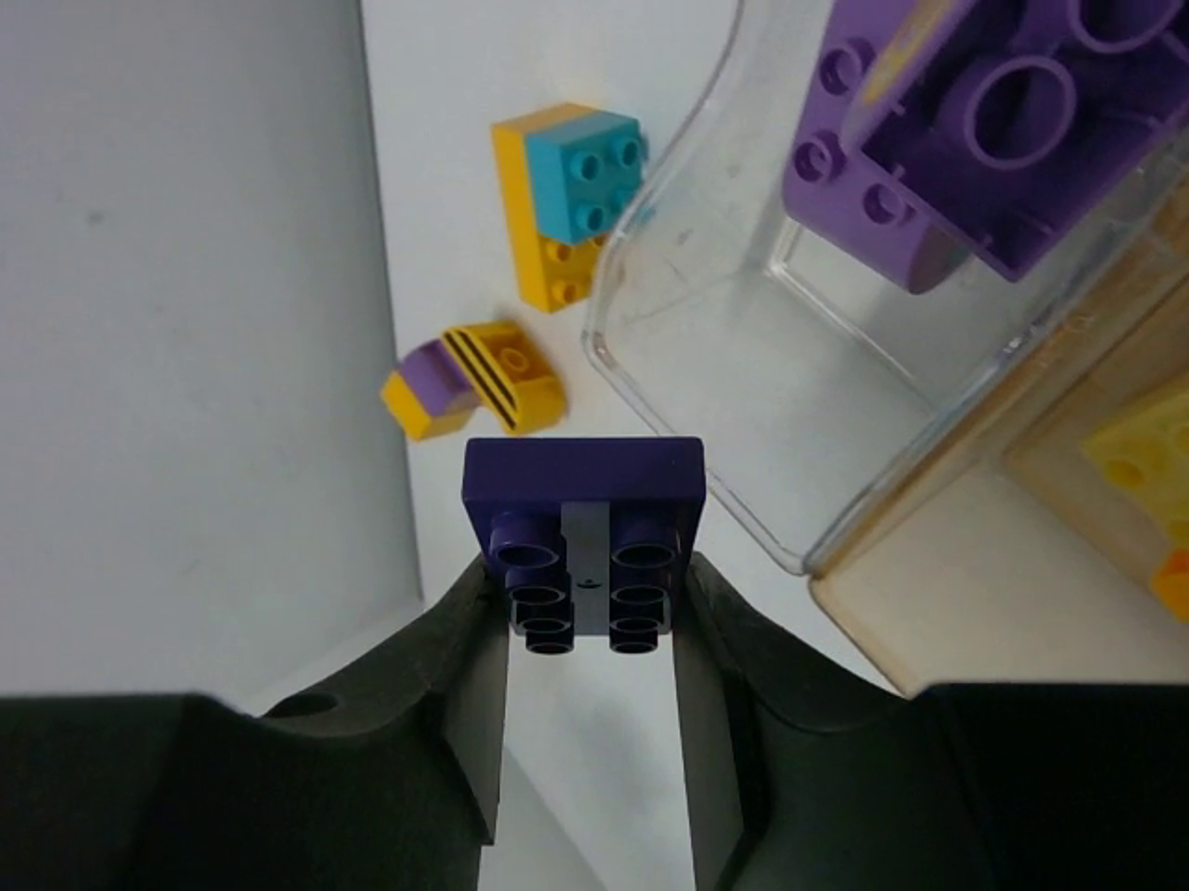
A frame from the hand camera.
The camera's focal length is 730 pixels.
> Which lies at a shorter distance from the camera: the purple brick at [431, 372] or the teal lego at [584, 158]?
the teal lego
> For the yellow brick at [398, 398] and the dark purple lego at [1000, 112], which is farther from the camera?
the yellow brick
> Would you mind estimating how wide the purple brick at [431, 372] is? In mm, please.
22 mm
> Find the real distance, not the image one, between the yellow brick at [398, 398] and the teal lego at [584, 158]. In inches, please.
6.8 in
